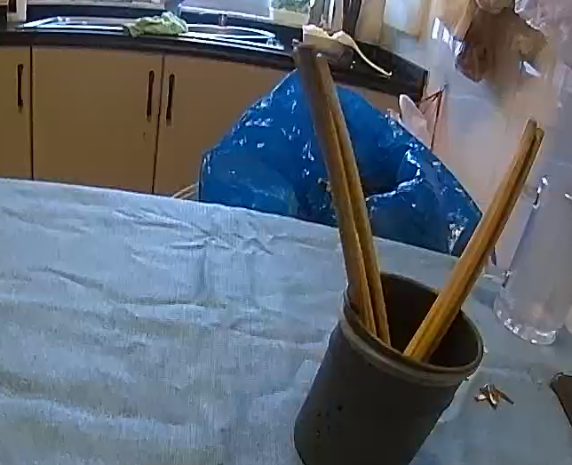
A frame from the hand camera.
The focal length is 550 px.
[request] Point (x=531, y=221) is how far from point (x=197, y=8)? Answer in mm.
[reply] 1641 mm
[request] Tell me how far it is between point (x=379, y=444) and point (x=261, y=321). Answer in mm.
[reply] 166 mm
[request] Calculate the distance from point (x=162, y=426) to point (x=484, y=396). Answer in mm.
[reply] 260 mm
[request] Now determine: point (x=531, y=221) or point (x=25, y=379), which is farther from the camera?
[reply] Point (x=531, y=221)
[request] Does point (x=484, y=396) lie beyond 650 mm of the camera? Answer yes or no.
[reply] No
